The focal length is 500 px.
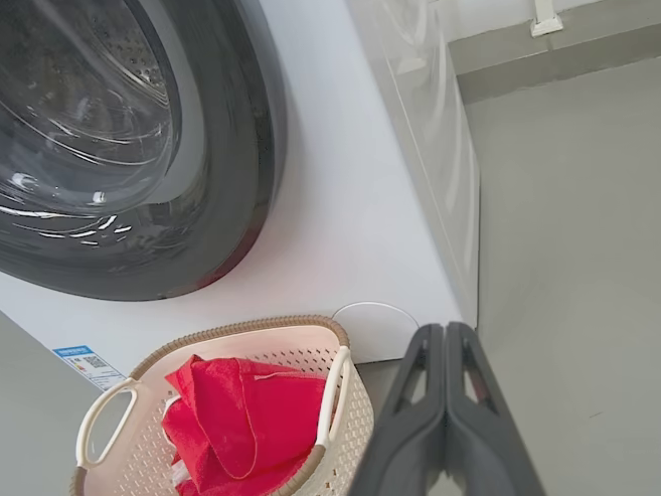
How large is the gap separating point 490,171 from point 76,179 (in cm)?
69.0

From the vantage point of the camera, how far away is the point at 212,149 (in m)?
0.463

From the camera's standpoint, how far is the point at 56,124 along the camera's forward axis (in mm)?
580

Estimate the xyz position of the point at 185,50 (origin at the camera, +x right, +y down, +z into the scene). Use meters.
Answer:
(-0.107, -0.148, 0.415)

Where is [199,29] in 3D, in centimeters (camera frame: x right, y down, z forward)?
(-9.2, -15.6, 39.3)

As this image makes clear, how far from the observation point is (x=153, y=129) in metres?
0.540

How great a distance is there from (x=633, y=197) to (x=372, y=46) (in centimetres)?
54.6

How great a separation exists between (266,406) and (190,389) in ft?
0.264

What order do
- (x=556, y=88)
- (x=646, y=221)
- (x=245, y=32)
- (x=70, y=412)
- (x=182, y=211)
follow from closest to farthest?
1. (x=245, y=32)
2. (x=182, y=211)
3. (x=646, y=221)
4. (x=70, y=412)
5. (x=556, y=88)

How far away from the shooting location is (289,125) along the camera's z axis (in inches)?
18.13

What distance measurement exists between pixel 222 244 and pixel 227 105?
150 millimetres

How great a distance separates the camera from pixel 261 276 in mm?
592

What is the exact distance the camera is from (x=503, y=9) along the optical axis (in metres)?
1.275

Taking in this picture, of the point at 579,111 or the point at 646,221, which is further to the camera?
the point at 579,111

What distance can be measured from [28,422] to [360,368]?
0.649 meters

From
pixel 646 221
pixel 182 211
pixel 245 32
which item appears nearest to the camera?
pixel 245 32

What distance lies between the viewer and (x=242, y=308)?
0.636 metres

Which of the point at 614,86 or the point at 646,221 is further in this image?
the point at 614,86

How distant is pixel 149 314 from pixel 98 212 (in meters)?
0.156

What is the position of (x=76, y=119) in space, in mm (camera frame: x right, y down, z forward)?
(-254, -129, 569)

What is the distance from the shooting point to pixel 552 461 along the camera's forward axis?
47.0cm

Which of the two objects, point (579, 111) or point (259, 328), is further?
point (579, 111)

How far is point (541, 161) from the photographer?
3.013 ft
